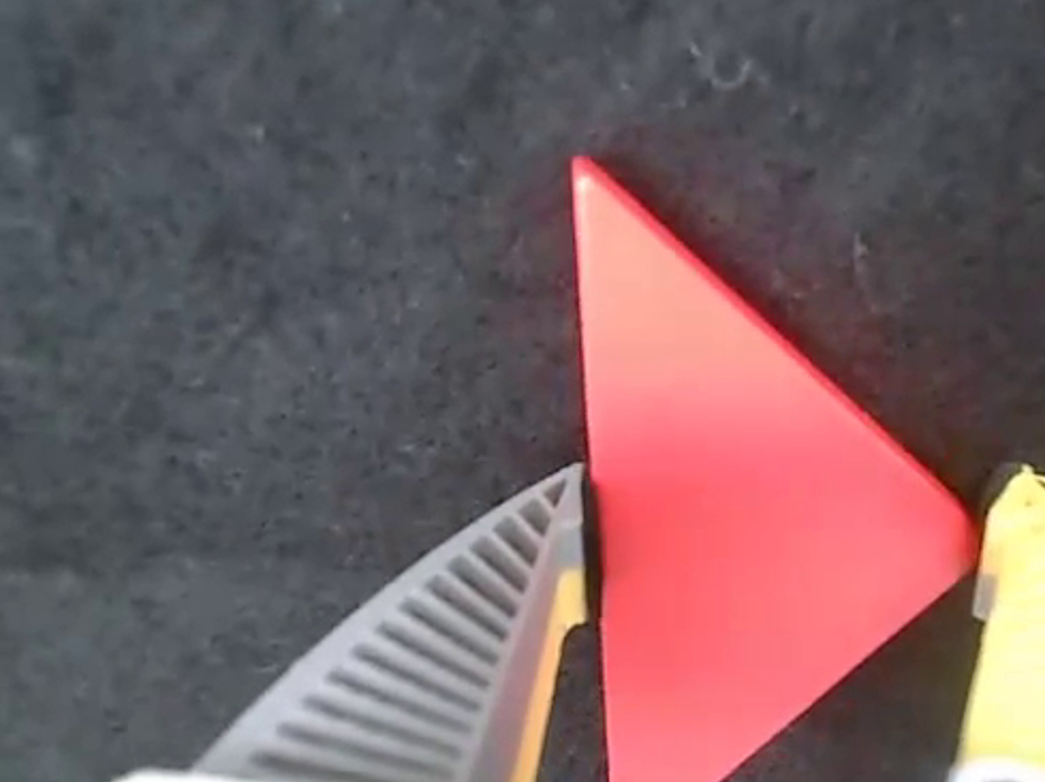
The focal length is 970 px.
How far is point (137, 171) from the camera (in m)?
0.108
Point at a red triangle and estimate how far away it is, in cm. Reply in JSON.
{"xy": [772, 533], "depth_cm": 11.7}
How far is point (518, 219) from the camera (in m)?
0.111
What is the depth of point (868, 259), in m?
0.113
